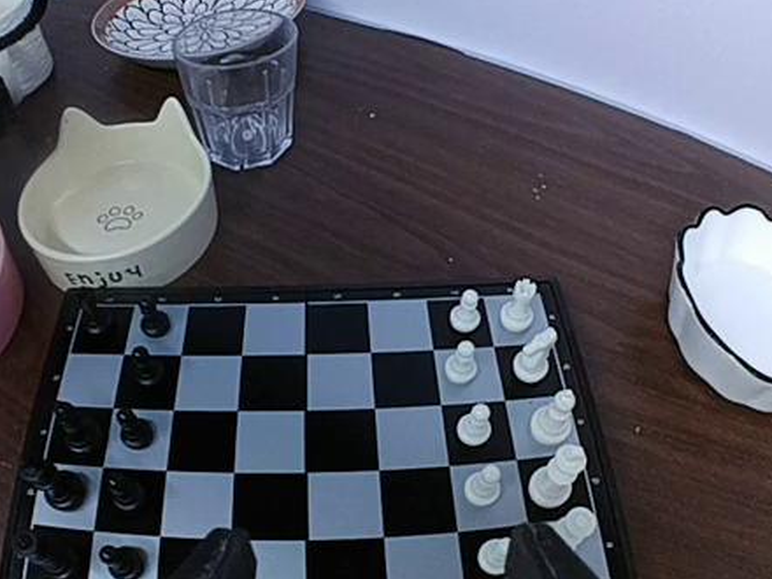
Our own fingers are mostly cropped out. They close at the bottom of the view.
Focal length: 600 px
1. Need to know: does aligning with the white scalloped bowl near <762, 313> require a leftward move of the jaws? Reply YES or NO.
NO.
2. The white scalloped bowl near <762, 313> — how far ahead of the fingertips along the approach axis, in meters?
Approximately 0.218 m.
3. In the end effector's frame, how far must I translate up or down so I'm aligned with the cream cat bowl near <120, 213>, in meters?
Down: 0.044 m.
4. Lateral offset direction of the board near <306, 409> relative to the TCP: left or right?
Left.
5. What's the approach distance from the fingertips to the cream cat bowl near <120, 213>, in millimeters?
Approximately 278 mm.
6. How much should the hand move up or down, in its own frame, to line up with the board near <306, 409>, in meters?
Down: 0.095 m.
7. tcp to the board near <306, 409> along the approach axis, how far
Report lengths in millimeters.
Approximately 154 mm.
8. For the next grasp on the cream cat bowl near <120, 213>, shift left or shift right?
Left.
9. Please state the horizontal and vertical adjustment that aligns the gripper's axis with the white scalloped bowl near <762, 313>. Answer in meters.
Right: 0.249 m, then down: 0.087 m.
